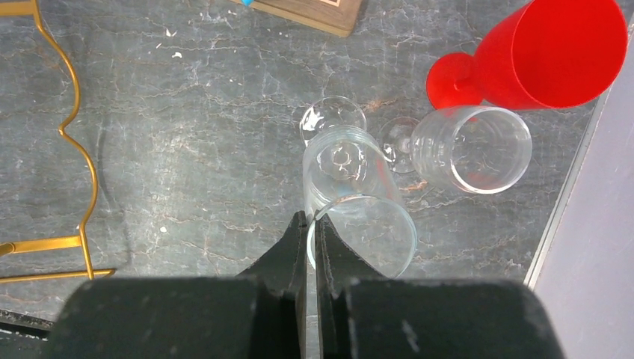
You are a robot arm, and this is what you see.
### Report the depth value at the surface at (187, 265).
39.3 cm.

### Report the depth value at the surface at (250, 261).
39.8 cm.

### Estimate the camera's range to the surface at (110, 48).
35.7 cm.

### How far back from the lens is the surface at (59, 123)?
36.3 cm.

